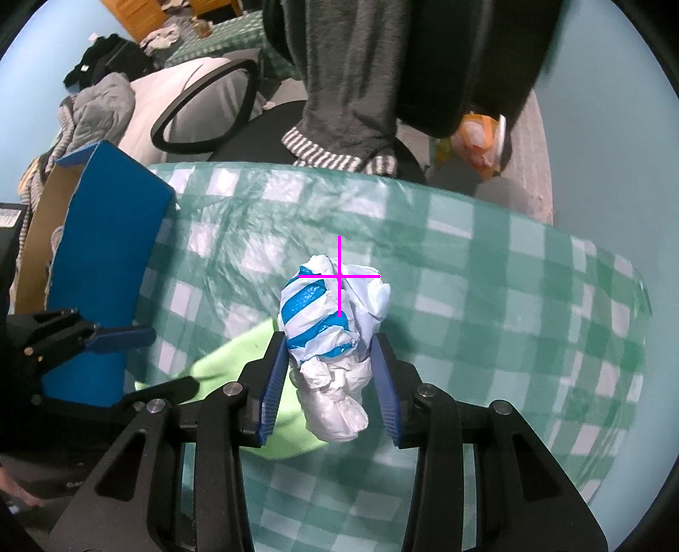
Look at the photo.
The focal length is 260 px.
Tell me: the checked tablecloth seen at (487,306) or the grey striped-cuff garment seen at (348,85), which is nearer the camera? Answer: checked tablecloth
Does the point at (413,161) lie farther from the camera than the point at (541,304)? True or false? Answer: True.
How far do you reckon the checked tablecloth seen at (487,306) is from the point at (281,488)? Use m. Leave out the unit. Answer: 0.219
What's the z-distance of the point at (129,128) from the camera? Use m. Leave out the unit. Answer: 0.752
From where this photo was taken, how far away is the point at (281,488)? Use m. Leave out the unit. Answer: 0.162
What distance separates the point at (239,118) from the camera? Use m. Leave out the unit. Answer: 0.548
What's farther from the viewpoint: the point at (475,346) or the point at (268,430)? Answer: point at (475,346)
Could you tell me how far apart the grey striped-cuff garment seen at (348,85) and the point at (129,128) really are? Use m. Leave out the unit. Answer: 1.022
